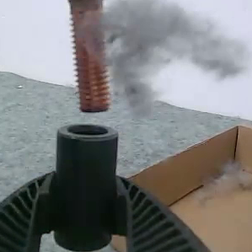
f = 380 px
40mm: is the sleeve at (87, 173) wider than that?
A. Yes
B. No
B.
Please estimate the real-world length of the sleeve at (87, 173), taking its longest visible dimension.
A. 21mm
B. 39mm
B.
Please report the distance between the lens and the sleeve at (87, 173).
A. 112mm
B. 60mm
A.
